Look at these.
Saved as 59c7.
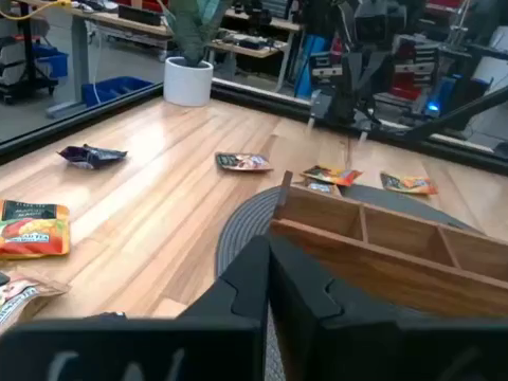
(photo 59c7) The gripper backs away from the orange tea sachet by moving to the right.
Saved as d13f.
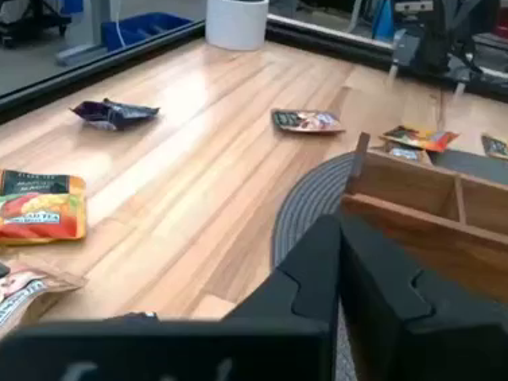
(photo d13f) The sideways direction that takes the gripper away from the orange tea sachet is right.
